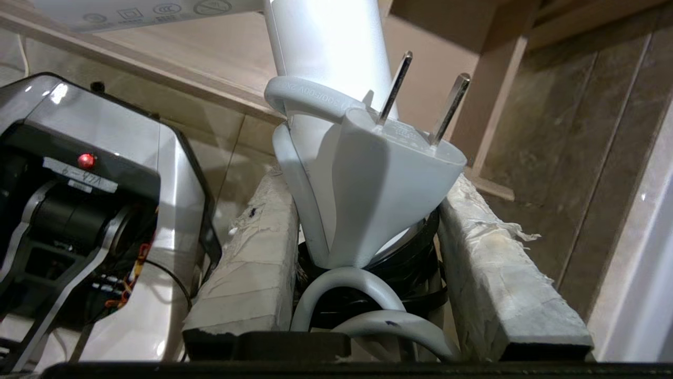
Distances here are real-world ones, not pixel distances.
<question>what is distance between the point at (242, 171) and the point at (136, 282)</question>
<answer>About 34.9 centimeters, straight-line.</answer>
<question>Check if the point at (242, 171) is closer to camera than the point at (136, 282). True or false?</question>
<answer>False.</answer>
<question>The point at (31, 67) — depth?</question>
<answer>76.9 centimeters or so.</answer>
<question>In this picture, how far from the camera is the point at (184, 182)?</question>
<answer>About 65.8 centimeters.</answer>
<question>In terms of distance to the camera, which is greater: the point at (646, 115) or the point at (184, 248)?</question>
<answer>The point at (184, 248) is the farther one.</answer>
